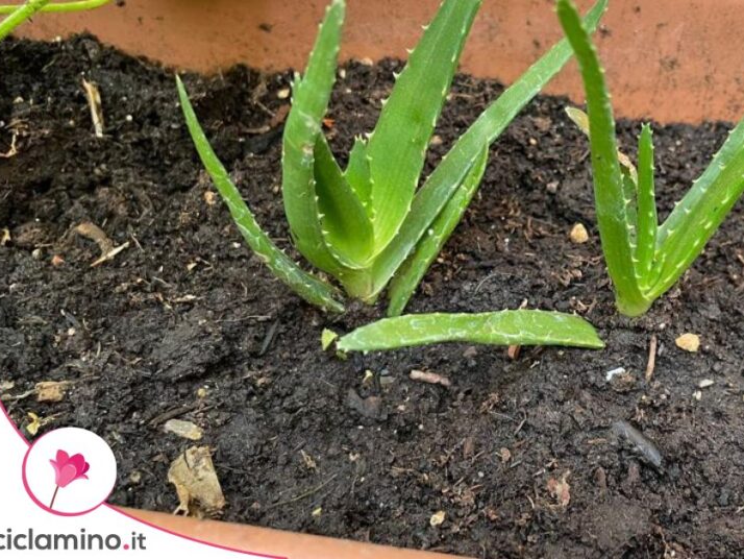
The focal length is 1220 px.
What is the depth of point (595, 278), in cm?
52.9
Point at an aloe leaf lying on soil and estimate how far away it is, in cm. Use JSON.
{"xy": [474, 332], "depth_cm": 43.9}
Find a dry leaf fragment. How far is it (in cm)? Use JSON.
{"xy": [196, 483], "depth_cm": 45.6}
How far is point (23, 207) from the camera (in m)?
0.537
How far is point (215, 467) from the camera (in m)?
0.462
